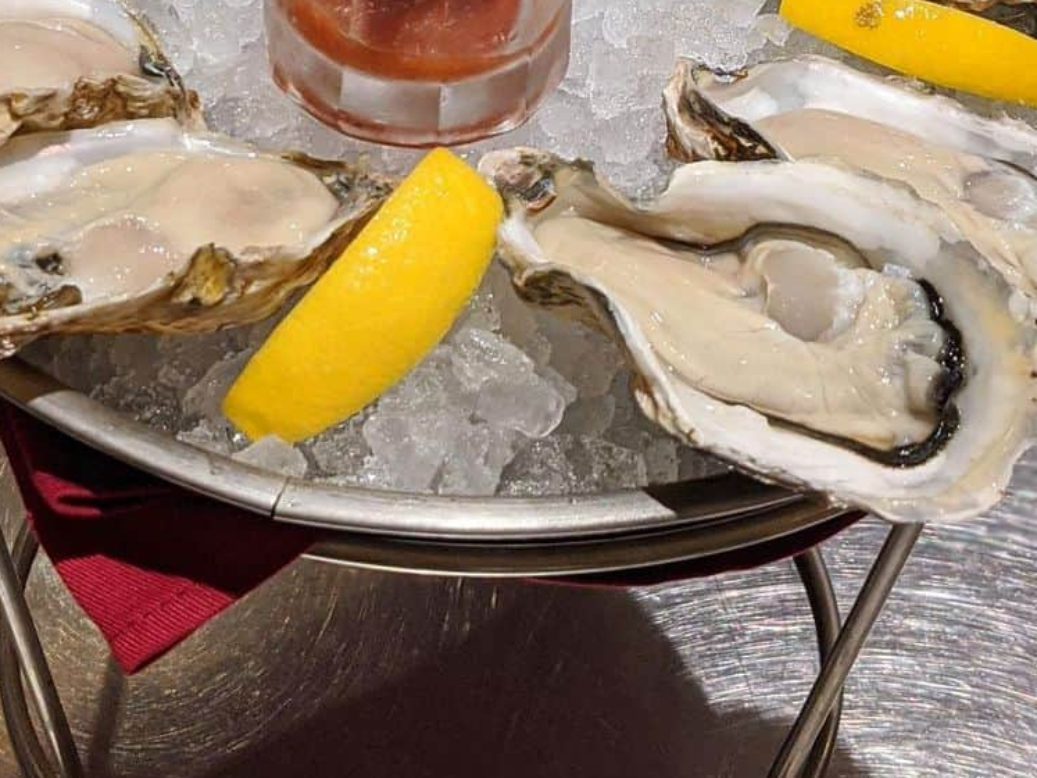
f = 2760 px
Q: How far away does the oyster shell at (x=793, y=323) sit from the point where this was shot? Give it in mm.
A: The oyster shell at (x=793, y=323) appears at a camera distance of 548 mm.
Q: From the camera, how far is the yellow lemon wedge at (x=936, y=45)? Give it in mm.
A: The camera is separated from the yellow lemon wedge at (x=936, y=45) by 598 mm.
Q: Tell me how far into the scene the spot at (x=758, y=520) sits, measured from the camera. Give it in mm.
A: The estimated depth of the spot at (x=758, y=520) from the camera is 531 mm.
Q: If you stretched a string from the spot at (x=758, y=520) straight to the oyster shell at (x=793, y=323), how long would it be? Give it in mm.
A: Taking depth into account, the spot at (x=758, y=520) and the oyster shell at (x=793, y=323) are 41 mm apart.
